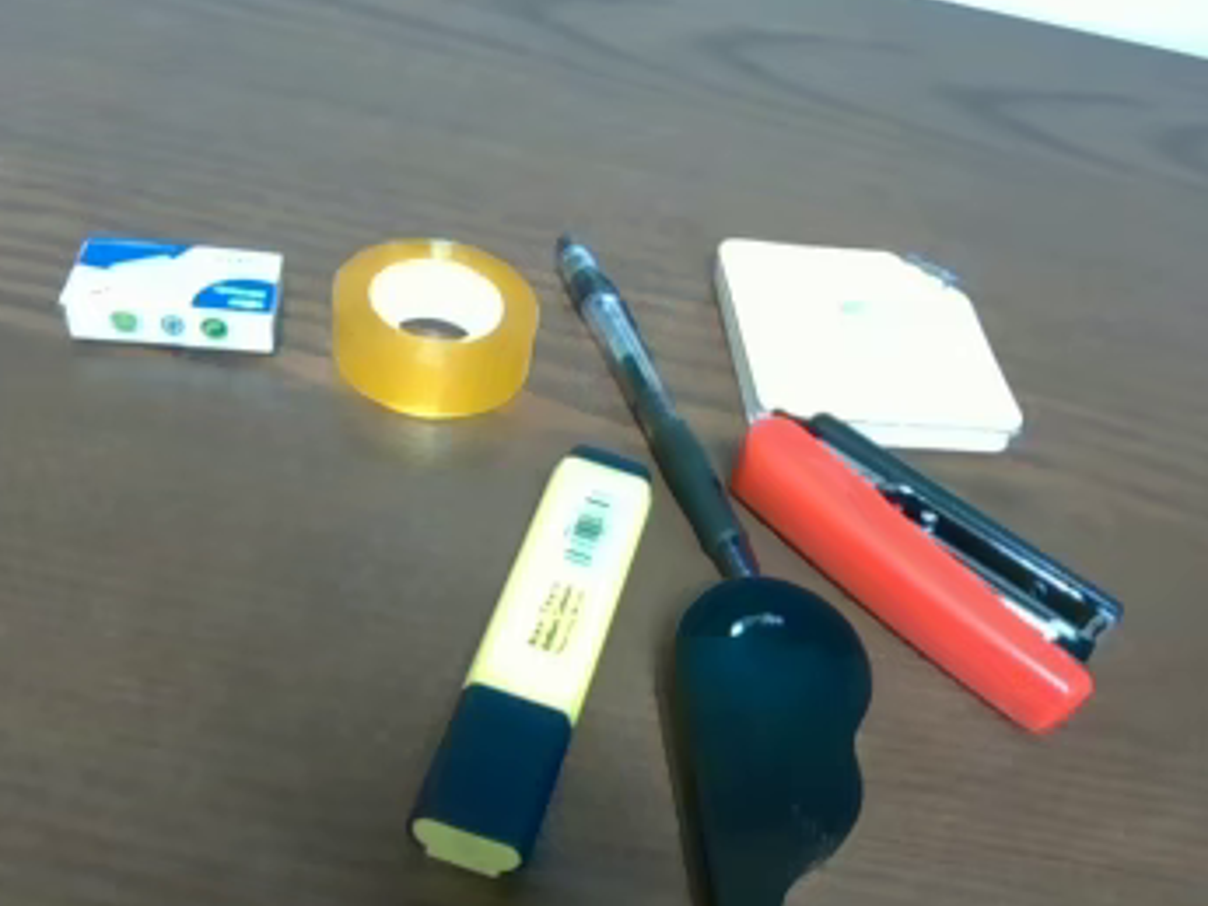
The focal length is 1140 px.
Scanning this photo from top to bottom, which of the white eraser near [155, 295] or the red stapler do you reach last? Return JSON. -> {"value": "the red stapler"}
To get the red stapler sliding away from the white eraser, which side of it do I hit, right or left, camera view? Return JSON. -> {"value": "left"}
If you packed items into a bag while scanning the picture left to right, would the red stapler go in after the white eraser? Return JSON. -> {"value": "yes"}
